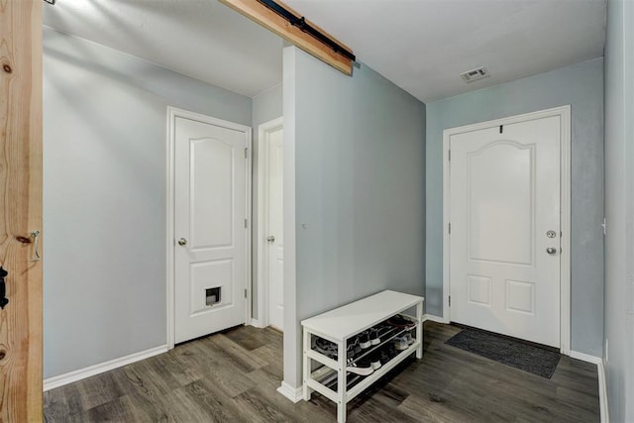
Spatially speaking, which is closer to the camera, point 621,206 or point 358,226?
point 621,206

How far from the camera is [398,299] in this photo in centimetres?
238

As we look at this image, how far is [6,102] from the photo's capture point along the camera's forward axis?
0.89 metres

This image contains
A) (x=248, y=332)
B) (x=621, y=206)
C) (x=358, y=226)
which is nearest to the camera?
(x=621, y=206)

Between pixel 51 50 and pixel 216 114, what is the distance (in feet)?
4.08

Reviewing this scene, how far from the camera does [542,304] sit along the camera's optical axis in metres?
2.65

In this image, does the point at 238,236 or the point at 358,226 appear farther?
the point at 238,236

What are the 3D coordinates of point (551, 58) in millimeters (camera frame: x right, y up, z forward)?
(1929, 1256, 2395)

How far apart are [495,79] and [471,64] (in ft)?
1.47

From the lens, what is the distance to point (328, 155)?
2164 millimetres

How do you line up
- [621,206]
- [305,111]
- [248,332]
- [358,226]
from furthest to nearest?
1. [248,332]
2. [358,226]
3. [305,111]
4. [621,206]

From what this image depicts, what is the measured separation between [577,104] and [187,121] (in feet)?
11.2

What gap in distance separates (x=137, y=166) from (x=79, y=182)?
404 millimetres

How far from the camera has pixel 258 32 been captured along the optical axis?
2.07 metres

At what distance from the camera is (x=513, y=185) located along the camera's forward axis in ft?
9.18

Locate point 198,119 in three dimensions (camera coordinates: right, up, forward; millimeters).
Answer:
(-1128, 878, 2771)

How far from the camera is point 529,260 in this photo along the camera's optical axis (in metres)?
2.72

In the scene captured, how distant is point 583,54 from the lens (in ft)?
7.64

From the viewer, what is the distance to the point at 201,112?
2803mm

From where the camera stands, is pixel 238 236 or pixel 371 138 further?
pixel 238 236

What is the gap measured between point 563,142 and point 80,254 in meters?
4.00

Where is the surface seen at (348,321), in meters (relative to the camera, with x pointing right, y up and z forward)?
(0.21, -0.72, 1.92)

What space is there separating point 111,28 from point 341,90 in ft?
5.49
